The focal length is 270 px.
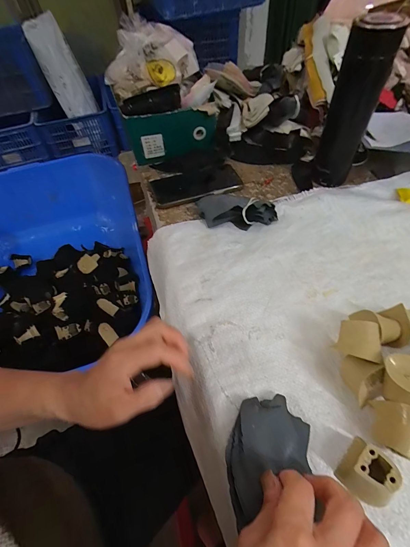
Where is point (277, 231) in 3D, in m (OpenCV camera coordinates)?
(0.117, -0.067, 0.437)

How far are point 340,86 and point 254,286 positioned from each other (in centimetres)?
32.4

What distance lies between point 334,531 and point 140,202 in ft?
3.562

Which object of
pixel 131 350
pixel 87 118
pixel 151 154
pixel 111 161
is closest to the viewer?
pixel 131 350

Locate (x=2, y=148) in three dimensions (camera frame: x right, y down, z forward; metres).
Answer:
(-1.152, -0.713, 1.553)

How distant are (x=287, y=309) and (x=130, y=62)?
0.599 m

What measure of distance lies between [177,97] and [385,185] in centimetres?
42.8

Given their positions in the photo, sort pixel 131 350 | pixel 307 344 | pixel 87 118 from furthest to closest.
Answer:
pixel 87 118
pixel 307 344
pixel 131 350

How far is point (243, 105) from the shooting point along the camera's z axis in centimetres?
61.6

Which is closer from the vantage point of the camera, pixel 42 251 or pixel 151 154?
pixel 151 154

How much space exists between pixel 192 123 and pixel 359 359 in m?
0.494

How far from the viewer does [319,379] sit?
307mm

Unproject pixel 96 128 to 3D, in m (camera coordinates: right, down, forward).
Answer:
(-0.677, -0.903, 1.698)

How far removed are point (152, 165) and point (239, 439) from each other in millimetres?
516

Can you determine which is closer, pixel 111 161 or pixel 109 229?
pixel 111 161

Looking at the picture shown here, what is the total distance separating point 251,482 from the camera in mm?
242

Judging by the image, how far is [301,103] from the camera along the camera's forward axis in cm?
57.0

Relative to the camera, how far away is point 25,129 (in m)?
1.497

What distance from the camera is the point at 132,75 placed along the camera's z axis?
22.60 inches

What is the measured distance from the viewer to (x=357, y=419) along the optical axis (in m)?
0.280

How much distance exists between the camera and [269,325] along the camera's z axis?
345 mm

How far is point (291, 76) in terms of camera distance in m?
0.614

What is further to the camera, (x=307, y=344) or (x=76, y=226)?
(x=76, y=226)
